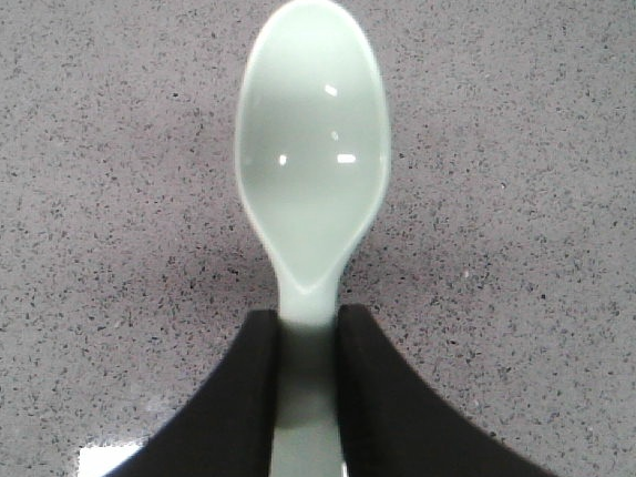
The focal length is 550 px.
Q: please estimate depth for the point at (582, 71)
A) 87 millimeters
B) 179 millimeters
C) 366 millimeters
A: C)
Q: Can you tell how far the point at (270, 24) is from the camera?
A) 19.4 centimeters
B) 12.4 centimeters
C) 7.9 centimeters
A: B)
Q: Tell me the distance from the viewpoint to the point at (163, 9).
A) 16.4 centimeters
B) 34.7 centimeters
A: B)
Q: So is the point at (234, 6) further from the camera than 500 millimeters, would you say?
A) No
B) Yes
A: A)
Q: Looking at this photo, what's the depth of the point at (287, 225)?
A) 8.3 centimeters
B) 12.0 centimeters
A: B)
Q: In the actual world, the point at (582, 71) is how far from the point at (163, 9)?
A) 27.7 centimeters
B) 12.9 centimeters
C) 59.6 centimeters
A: A)
